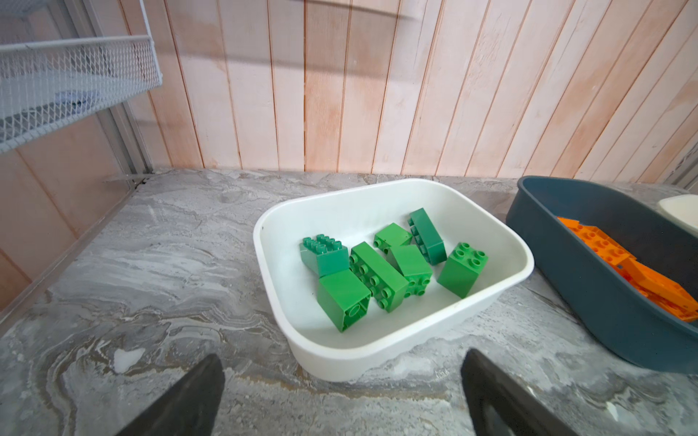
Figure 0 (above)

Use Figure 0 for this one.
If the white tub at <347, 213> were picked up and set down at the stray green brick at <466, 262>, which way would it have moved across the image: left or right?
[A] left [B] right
B

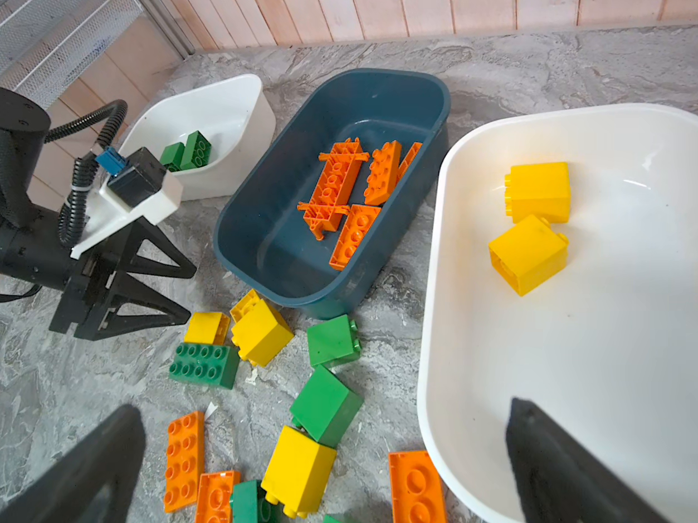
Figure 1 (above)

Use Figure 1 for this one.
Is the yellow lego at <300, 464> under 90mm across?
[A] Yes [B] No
A

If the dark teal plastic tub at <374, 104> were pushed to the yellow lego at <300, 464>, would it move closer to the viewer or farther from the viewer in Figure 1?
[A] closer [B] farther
A

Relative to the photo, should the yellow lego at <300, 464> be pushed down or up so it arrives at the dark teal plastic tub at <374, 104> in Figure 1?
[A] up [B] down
A

